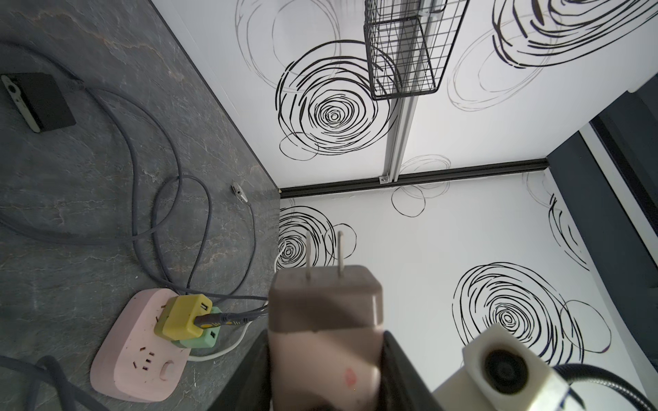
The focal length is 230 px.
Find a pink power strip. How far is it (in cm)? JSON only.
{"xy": [138, 364], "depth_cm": 23.2}
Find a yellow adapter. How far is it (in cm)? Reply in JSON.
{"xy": [174, 327], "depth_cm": 24.7}
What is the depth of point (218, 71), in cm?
46.6
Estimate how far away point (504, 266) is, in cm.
70.9
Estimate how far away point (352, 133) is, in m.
0.656
